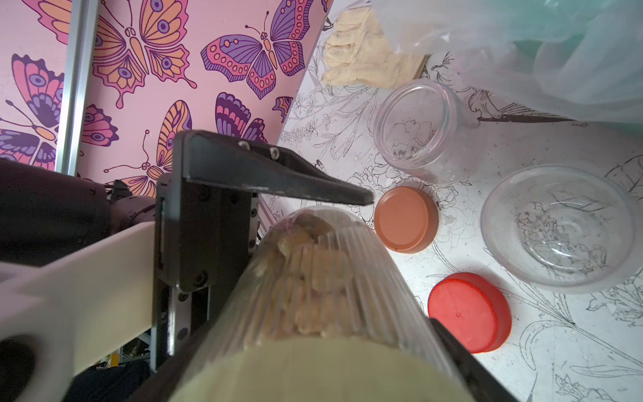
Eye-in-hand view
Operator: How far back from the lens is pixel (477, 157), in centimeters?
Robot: It's about 27.1 centimeters away.
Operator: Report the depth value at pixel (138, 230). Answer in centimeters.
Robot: About 11.2 centimeters from the camera.
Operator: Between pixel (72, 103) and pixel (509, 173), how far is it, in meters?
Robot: Estimated: 0.700 meters.
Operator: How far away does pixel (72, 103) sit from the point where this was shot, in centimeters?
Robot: Its depth is about 43.9 centimeters.
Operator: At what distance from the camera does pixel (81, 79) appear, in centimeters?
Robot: I'd say 42.7 centimeters.
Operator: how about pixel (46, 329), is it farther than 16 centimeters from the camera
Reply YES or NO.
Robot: NO
